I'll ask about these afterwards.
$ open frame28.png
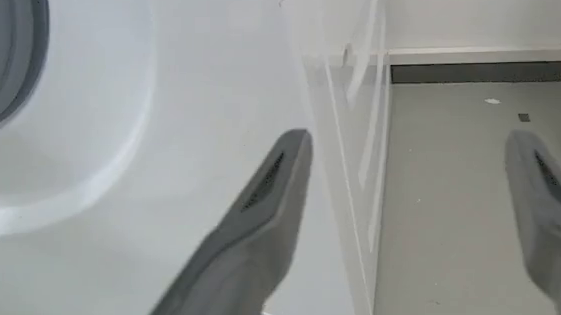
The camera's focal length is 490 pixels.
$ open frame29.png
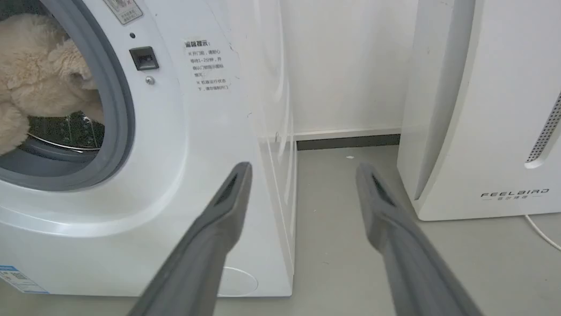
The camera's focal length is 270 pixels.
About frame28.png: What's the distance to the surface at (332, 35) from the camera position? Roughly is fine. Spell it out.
Thirteen inches.
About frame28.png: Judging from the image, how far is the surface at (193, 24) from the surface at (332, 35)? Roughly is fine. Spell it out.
Four inches.
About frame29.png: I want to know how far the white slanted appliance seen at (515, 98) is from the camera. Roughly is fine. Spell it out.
Fifteen inches.
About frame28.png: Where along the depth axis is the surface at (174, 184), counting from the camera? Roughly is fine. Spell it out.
Fourteen inches.
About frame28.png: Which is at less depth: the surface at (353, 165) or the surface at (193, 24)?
The surface at (193, 24).
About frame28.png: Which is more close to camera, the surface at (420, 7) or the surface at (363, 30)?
The surface at (363, 30).
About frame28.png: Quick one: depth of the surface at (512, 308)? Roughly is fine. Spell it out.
Twenty-one inches.
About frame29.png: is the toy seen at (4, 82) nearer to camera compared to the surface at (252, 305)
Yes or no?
Yes.
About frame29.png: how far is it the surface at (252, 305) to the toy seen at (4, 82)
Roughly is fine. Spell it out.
Twenty inches.
